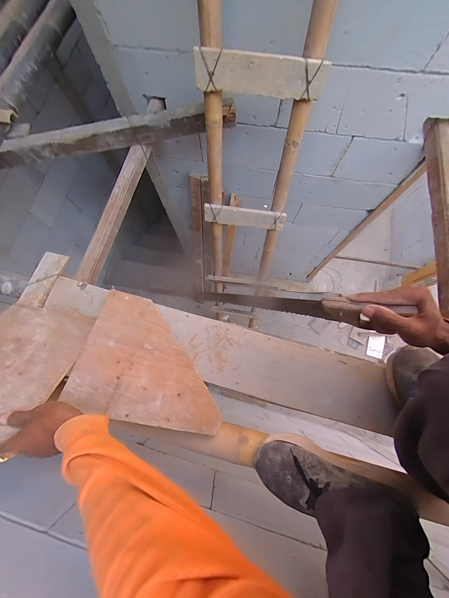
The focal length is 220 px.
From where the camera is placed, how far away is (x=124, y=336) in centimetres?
48.3

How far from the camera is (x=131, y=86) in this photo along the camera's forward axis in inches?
31.66

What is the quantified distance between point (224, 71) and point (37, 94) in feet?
5.567

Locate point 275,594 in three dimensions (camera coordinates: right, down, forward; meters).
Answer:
(0.037, 0.215, 0.163)

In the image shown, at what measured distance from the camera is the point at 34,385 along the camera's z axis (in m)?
0.390

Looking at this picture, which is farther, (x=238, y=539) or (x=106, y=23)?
(x=106, y=23)

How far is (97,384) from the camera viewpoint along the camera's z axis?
430mm

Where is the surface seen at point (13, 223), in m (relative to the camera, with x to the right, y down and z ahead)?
(-1.316, -0.472, 1.403)

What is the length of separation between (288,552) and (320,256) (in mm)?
1700

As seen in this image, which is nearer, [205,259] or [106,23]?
[106,23]

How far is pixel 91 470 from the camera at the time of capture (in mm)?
256

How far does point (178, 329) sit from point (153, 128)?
0.684 m

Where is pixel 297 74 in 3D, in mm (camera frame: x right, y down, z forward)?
(176, -540, 540)

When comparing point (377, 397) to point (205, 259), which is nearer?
point (377, 397)

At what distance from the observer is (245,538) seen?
0.505 m

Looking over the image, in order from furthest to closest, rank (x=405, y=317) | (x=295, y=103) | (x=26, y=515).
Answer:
(x=295, y=103) > (x=26, y=515) > (x=405, y=317)

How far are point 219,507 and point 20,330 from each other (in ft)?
2.062

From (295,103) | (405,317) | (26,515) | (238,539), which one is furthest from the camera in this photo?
(295,103)

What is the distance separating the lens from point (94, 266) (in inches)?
27.10

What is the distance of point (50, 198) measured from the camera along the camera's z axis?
1.621m

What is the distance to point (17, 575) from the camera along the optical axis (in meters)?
0.314

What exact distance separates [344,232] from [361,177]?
46.1 cm

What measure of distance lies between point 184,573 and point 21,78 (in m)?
1.326
